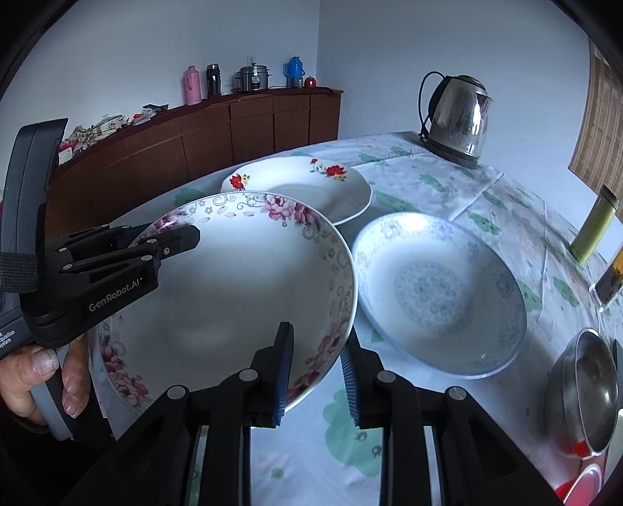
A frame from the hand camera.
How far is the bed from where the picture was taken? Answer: not in frame
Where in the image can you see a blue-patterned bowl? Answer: (440, 292)
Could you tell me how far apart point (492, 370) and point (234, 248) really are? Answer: roughly 0.209 m
